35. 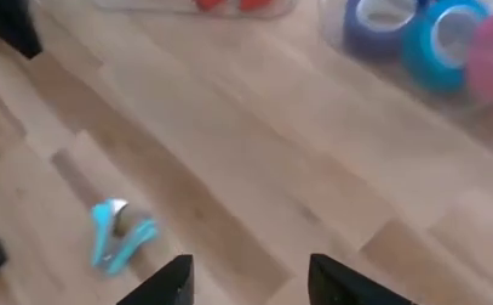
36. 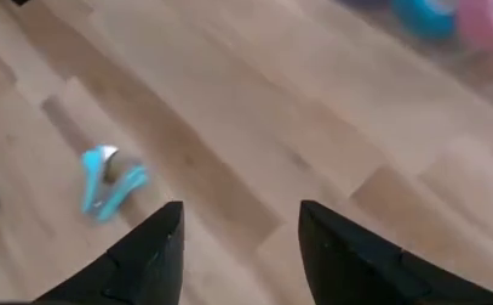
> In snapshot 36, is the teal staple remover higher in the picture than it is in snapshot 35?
Yes
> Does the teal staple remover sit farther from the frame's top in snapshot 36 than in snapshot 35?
No
